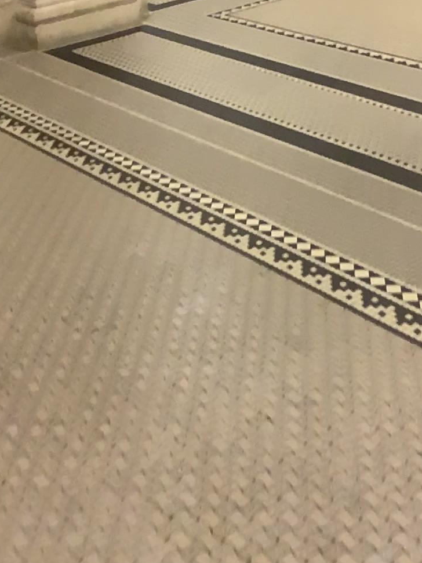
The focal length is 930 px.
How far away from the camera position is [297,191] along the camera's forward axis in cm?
328

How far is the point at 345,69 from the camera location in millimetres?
4388

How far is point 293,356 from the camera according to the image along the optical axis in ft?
8.09

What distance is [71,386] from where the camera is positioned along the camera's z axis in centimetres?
243

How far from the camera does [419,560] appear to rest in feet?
6.07

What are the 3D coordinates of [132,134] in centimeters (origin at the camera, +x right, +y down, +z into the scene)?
(-33, -62, 388)

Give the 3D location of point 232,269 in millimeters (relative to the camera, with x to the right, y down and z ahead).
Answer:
(66, -38, 2859)

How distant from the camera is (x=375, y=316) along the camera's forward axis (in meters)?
2.58

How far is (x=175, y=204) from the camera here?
3260mm

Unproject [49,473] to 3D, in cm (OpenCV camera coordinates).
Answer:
(-36, 42, 216)

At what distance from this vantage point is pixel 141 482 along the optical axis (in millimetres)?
2110

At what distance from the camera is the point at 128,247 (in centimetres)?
303
